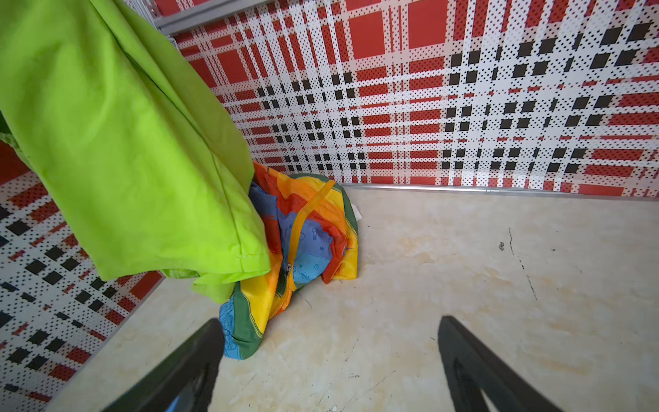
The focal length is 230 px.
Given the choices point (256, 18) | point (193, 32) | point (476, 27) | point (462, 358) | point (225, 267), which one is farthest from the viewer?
point (193, 32)

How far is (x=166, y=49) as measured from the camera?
244 mm

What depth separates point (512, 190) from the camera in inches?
21.55

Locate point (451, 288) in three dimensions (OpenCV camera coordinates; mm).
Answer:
(205, 142, 401)

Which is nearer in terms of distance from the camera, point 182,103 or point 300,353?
point 182,103

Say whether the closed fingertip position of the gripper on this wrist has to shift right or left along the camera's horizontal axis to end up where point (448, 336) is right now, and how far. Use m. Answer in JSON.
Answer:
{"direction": "right", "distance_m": 0.046}

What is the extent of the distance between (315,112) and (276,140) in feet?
0.559

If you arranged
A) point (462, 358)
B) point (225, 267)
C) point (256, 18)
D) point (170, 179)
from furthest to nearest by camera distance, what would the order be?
1. point (256, 18)
2. point (225, 267)
3. point (170, 179)
4. point (462, 358)

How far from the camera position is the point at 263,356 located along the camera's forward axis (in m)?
0.388

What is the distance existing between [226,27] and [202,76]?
0.166 metres

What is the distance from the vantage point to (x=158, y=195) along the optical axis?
24.7cm

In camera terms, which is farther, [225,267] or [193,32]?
[193,32]

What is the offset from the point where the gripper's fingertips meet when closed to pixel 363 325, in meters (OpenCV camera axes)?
(0.052, 0.146, 0.294)

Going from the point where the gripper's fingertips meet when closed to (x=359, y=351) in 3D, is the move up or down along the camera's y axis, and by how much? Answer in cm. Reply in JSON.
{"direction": "down", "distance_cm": 17.1}

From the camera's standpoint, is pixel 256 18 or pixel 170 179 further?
pixel 256 18

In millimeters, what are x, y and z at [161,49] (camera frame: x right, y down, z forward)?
(-178, -147, 238)

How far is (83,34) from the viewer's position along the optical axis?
0.192 meters

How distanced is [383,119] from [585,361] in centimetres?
51.8

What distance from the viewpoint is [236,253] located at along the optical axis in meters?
0.269

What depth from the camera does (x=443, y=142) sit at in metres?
0.571

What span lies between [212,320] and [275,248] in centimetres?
30.7

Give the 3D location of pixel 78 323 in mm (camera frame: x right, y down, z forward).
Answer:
(-548, 247, 495)

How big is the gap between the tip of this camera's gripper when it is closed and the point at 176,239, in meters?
0.246

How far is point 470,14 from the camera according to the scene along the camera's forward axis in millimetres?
404

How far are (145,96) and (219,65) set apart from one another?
0.487 metres

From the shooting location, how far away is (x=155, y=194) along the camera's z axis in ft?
0.806

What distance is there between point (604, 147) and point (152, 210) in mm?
775
